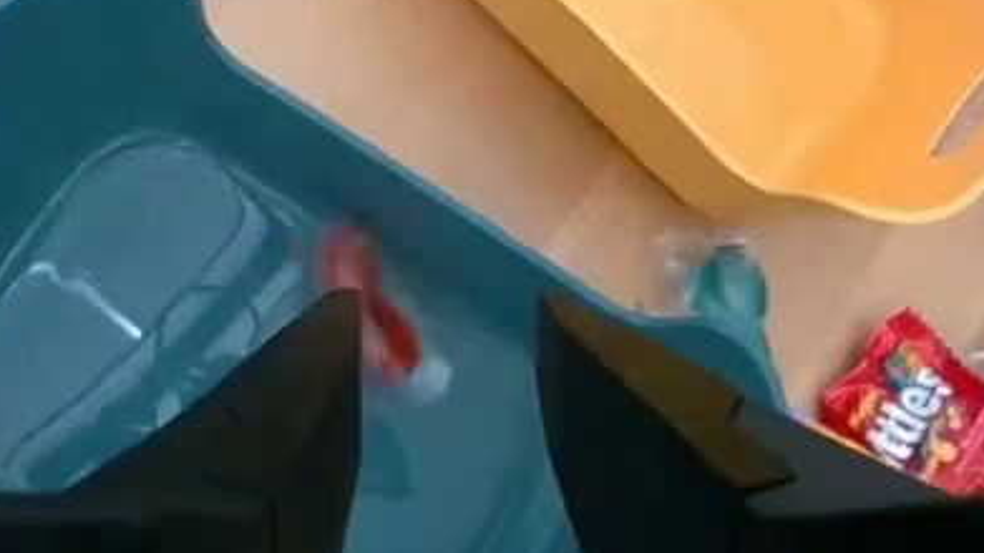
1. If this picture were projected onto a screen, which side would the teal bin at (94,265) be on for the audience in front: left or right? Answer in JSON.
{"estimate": "left"}
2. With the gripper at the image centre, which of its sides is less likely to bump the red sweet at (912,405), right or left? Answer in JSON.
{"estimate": "left"}
